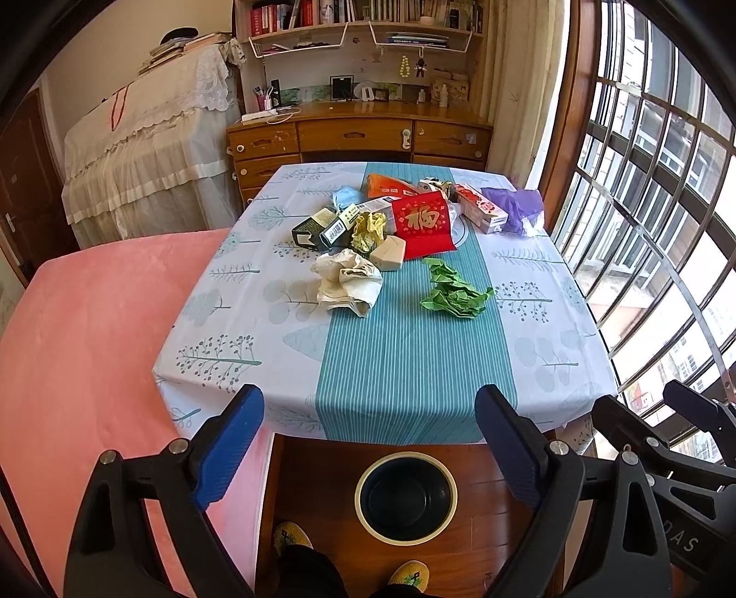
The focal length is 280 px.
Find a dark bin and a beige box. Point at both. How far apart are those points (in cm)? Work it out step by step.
Dark bin: pixel (405, 495), depth ≈ 72.9 cm
Beige box: pixel (388, 252), depth ≈ 40.6 cm
Gap in the image plane ≈ 65.1 cm
Depth gap = 72.9 − 40.6 = 32.3 cm
Distance = √(gap in the image plane² + depth gap²) = √(65.1² + 32.3²) = 72.7 cm
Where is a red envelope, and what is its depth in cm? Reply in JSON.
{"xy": [423, 225], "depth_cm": 42.5}
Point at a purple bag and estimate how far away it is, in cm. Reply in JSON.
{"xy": [517, 207], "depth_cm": 45.9}
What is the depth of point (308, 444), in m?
0.836
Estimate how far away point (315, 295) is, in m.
0.385
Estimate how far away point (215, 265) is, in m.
0.433
